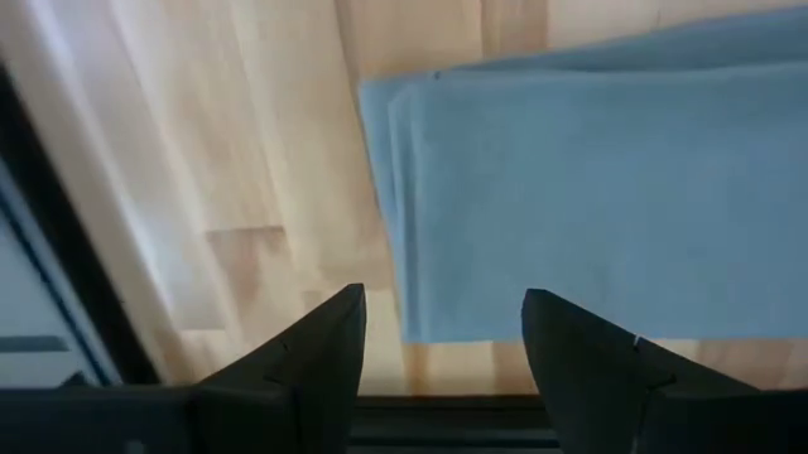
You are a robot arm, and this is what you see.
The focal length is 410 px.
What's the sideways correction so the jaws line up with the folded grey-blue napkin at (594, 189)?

Probably 2.2 in right.

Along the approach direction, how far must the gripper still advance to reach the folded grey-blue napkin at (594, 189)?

About 1.8 in along the axis.

